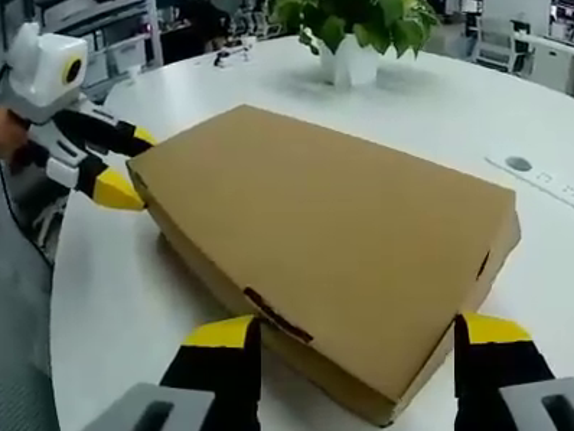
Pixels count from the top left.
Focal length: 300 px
Input: Tell me by how much the spot at pixel 485,45 is farther from the camera than the spot at pixel 367,281. [cm] Digits only.
Output: 214.7
Input: Compute the depth of the spot at pixel 417,229 in camera coordinates. [cm] Digits only.
Output: 13.9
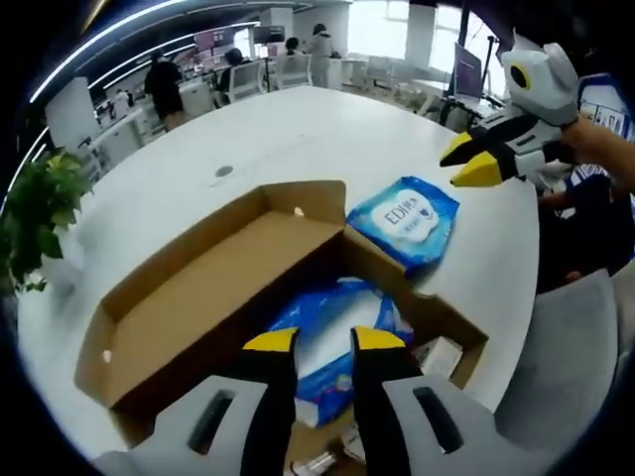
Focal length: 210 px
Input: Tell me by how much the spot at pixel 223,92 is farther from the camera than the spot at pixel 248,290. [cm] Digits only.
Output: 167.5
Input: Compute the depth of the spot at pixel 186,364 in camera coordinates. [cm] Digits only.
Output: 10.9
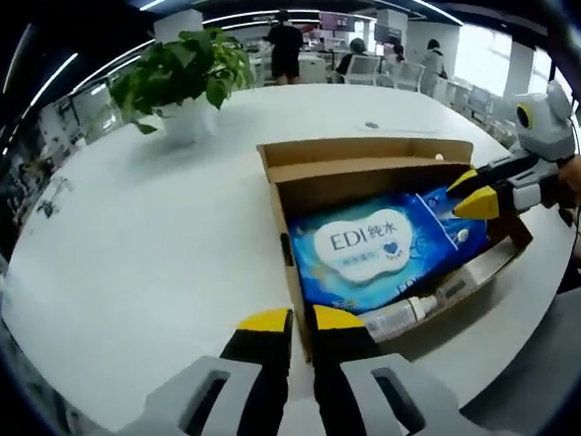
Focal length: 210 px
Input: Tell me by how much the spot at pixel 256,71 is farther from the camera than the spot at pixel 325,255. [cm] Digits only.
Output: 235.5
Input: Compute the depth of the spot at pixel 366,254 in camera coordinates. [cm] Digits only.
Output: 19.5
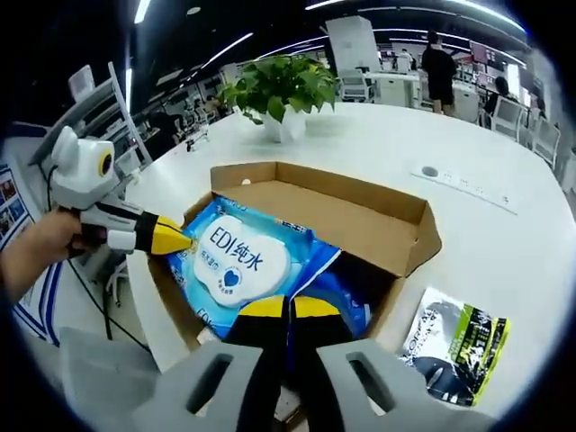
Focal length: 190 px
Input: Tell me by how much the spot at pixel 397,144 is farther from the camera than the spot at pixel 274,200. [cm] Digits only.
Output: 16.5
Input: Compute the depth of the spot at pixel 169,226 in camera coordinates. [cm] Digits only.
Output: 19.1
